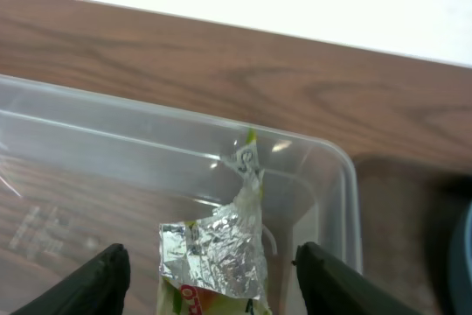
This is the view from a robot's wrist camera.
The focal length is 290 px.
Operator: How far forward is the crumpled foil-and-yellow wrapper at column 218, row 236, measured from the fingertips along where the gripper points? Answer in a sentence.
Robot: The forward distance from the fingertips along the tool axis to the crumpled foil-and-yellow wrapper at column 218, row 236 is 0.044 m.
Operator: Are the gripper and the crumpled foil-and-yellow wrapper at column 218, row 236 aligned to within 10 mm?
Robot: No
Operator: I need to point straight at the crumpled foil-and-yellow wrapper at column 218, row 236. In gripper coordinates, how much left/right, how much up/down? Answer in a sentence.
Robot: The in-plane displacement from the gripper axis to the crumpled foil-and-yellow wrapper at column 218, row 236 amounts to 0.004 m to the right and 0.030 m down.
